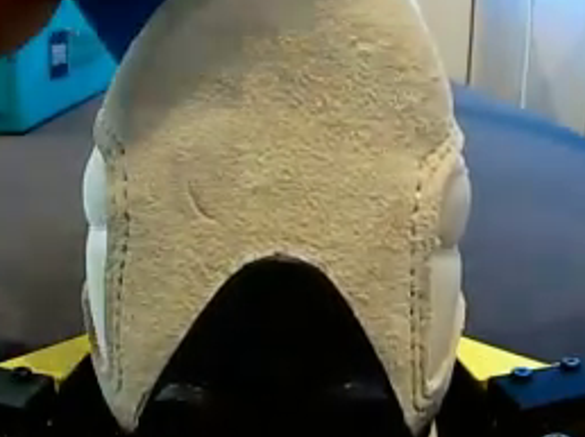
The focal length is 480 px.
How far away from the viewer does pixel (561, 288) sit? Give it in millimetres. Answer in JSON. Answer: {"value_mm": 203}
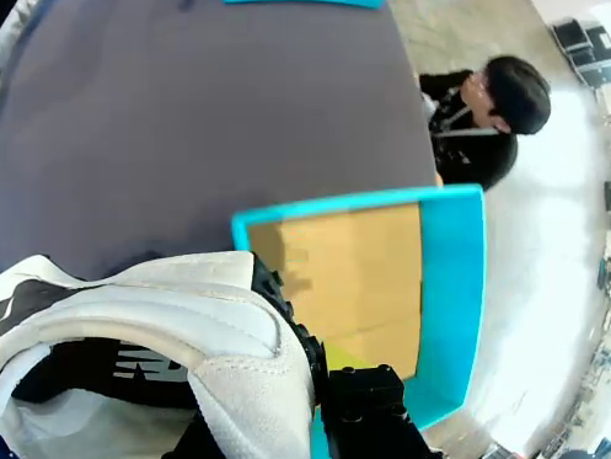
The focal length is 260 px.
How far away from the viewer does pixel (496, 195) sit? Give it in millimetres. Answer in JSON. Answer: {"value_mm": 1462}
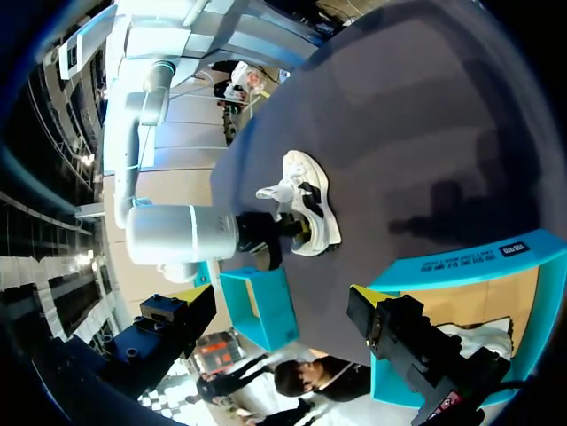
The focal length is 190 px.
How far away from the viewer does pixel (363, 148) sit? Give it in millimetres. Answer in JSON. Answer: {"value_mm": 378}
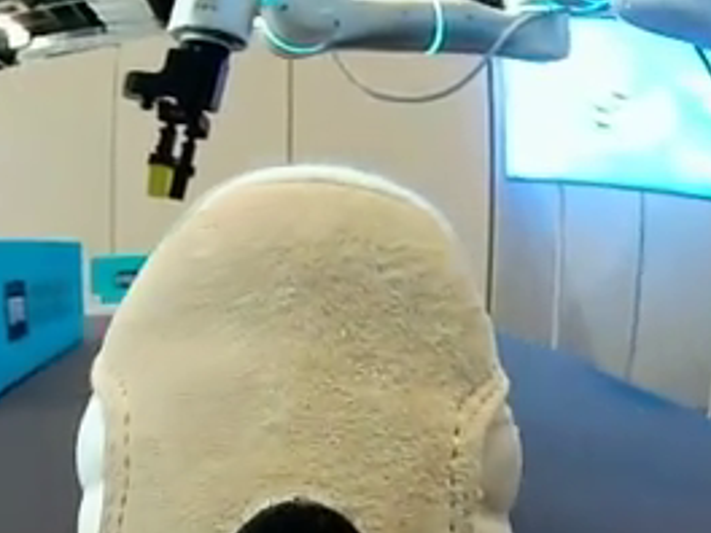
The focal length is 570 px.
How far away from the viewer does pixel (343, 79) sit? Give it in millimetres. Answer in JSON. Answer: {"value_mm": 2299}
